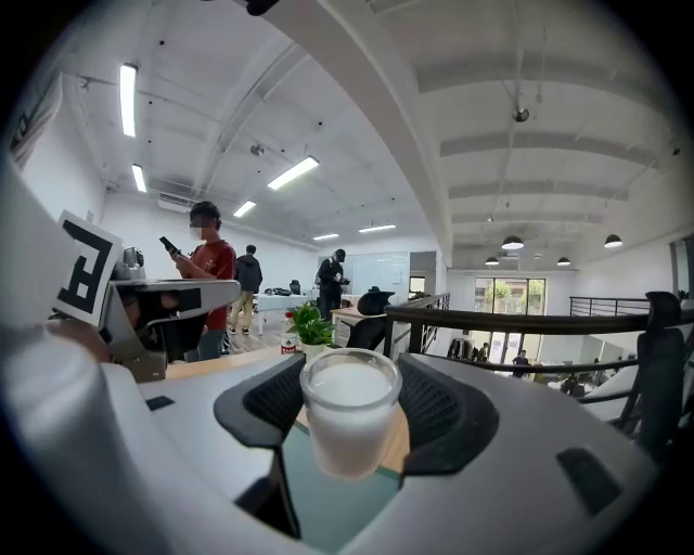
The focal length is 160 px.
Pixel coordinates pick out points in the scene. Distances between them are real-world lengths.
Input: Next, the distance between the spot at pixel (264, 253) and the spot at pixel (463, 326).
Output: About 6.92 metres
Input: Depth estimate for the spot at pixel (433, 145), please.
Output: About 2.40 metres
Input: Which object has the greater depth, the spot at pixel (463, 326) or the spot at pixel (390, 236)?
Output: The spot at pixel (390, 236)
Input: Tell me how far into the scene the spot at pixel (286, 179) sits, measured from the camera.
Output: About 2.59 metres
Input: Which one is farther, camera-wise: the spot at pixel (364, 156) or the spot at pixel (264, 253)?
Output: The spot at pixel (264, 253)
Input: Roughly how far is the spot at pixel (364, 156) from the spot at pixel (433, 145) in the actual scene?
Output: About 1.44 metres
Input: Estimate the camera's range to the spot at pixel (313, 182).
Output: About 4.19 metres
